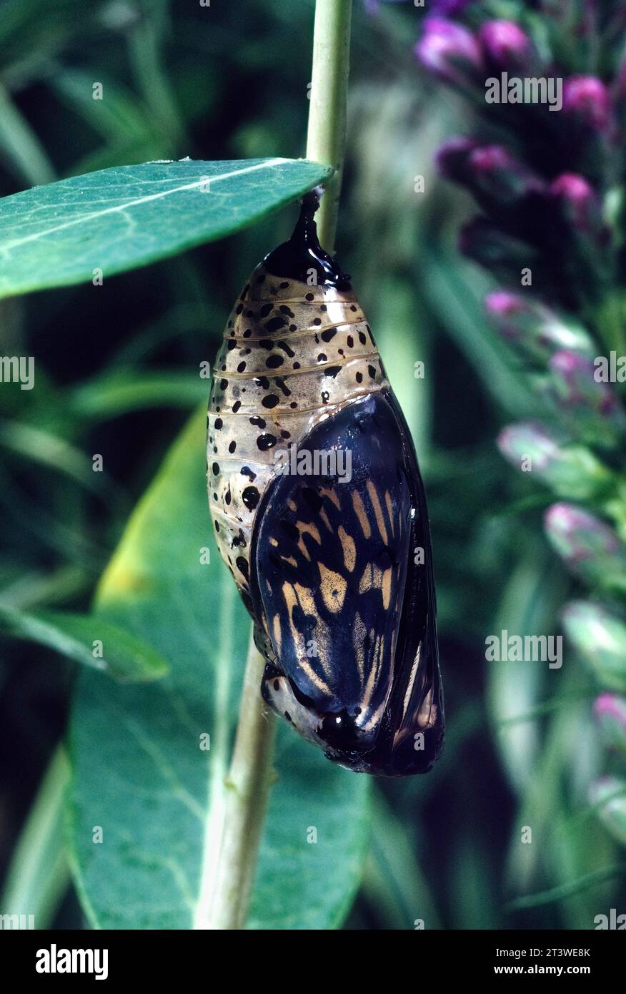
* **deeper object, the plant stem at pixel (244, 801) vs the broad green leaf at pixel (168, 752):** The broad green leaf.
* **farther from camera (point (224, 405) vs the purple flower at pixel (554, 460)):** The purple flower at pixel (554, 460).
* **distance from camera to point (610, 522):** 7.9 cm.
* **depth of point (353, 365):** 5.6 cm.
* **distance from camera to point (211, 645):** 8.1 cm.
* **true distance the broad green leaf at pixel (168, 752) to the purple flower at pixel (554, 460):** 3.0 cm.
